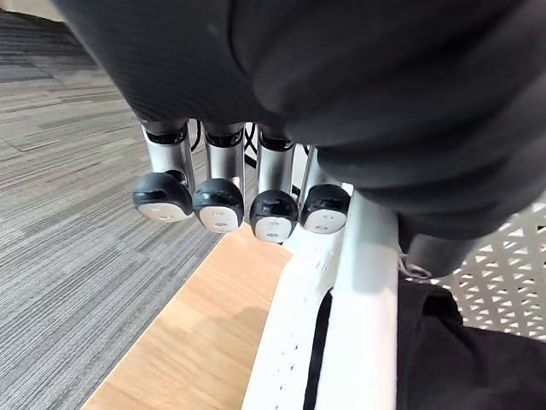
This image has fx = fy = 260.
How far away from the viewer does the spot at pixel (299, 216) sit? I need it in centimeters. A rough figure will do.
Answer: 12
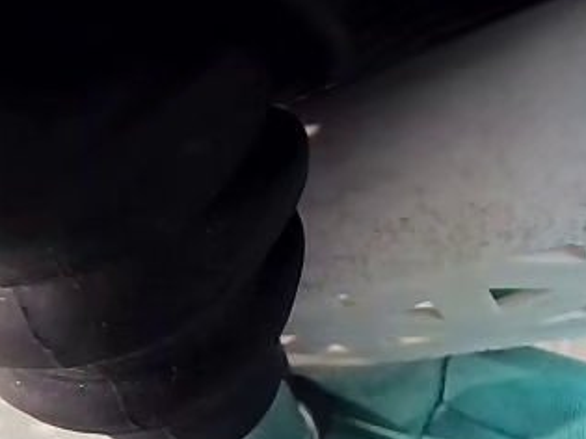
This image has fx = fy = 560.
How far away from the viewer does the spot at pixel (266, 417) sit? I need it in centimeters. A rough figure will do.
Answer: 7
